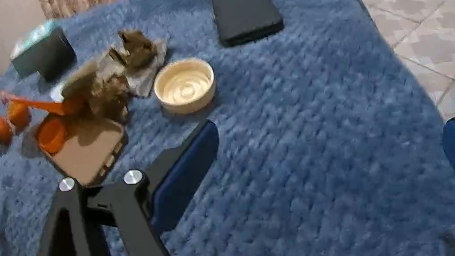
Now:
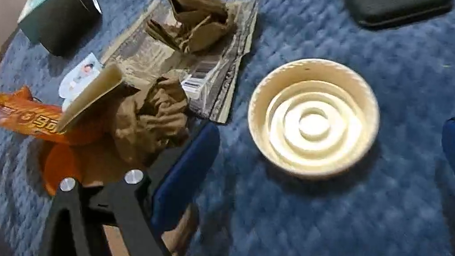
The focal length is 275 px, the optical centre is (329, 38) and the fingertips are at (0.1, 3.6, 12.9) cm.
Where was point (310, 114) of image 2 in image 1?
[186, 86]
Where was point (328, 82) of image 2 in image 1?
[195, 70]
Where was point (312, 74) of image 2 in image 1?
[187, 67]
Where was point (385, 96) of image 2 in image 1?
[226, 77]
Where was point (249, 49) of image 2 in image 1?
[163, 63]
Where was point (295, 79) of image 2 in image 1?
[179, 71]
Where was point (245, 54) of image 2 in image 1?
[160, 66]
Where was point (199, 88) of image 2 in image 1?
[136, 83]
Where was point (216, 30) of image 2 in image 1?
[146, 53]
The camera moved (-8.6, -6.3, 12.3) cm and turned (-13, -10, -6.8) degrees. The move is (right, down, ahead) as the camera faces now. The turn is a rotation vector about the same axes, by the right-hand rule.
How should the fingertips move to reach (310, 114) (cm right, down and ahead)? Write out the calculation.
Match in image 1: (186, 86)
Lens distortion: large, but it has little effect on this depth
Corrected for the turn = (186, 86) rotated by (13, 10, 6.8) degrees = (243, 9)
Parallax in y = 9 − 114 = -105 px
Pixels from centre = 9 − 38 = -29 px
Depth = (focal length × move down − pixels from centre × move ahead) ÷ parallax = (275 × (-6.3) − (-29) × 12.3) ÷ (-105) = (-1732.5 − (-356.7)) ÷ (-105) = -1375.8 ÷ (-105) = 13.1 cm
Right of the camera = (x − centre x) × depth ÷ focal length = (310 − 329) × 13.1 ÷ 275 = -0.9 cm
Down from the camera = (y − centre y) × depth ÷ focal length = (114 − 38) × 13.1 ÷ 275 = 3.6 cm
Offset = (right, down, depth) − fingertips = (-0.9, 3.6, 13.1) − (0.1, 3.6, 12.9) = (-1.0, 0.0, 0.2) cm
Between the fingers? yes
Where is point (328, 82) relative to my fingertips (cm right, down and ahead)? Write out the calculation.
Match in image 1: (195, 70)
Lens distortion: large, but it has little effect on this depth
Corrected for the turn = (195, 70) rotated by (13, 10, 6.8) degrees = (251, -5)
Parallax in y = -5 − 82 = -87 px
Pixels from centre = -5 − 38 = -43 px
Depth = (focal length × move down − pixels from centre × move ahead) ÷ parallax = (275 × (-6.3) − (-43) × 12.3) ÷ (-87) = (-1732.5 − (-528.9)) ÷ (-87) = -1203.6 ÷ (-87) = 13.8 cm
Right of the camera = (x − centre x) × depth ÷ focal length = (328 − 329) × 13.8 ÷ 275 = -0.1 cm
Down from the camera = (y − centre y) × depth ÷ focal length = (82 − 38) × 13.8 ÷ 275 = 2.2 cm
Offset = (right, down, depth) − fingertips = (-0.1, 2.2, 13.8) − (0.1, 3.6, 12.9) = (-0.2, -1.4, 0.9) cm
Between the fingers? maybe
